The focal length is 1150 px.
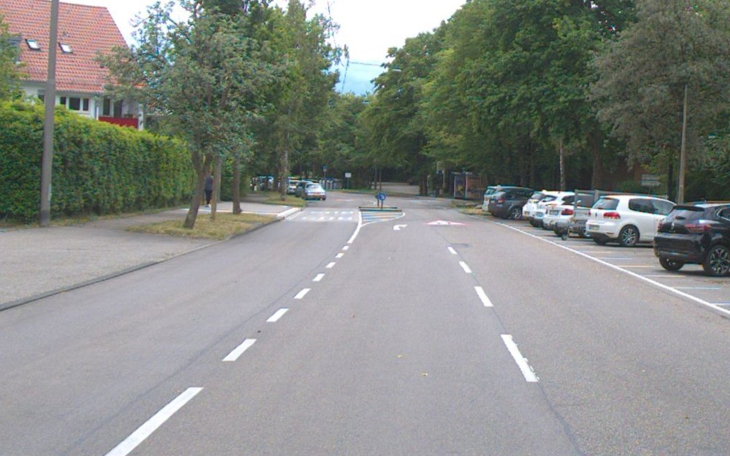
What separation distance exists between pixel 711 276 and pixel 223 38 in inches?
610

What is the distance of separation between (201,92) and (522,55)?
83.1 ft

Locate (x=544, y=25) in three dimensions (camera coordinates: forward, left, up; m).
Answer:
(53.43, -8.47, 9.12)

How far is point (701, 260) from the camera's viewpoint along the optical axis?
72.6 ft

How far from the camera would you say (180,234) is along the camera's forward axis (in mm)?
31490

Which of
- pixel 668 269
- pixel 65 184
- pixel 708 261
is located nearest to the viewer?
pixel 708 261

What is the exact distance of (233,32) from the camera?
109 ft

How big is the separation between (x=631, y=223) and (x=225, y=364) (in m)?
24.8

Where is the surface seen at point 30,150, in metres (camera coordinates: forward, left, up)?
(30.95, 8.72, 1.94)

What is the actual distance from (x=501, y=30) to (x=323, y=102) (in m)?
21.6

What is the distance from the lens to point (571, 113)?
62014mm

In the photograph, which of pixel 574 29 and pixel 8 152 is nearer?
pixel 8 152

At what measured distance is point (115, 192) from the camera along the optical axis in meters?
39.6

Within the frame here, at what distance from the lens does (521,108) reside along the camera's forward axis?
5375 cm

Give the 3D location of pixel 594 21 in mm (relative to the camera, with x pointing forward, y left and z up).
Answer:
(53032, -10813, 9274)

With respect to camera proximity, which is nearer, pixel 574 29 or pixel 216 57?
pixel 216 57

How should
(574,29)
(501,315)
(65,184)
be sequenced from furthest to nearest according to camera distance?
1. (574,29)
2. (65,184)
3. (501,315)

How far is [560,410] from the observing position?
8.31 meters

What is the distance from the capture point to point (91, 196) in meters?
36.6

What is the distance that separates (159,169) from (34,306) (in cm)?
3302

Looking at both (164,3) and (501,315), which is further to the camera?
(164,3)

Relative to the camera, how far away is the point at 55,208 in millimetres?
32472

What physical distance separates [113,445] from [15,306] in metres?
7.99
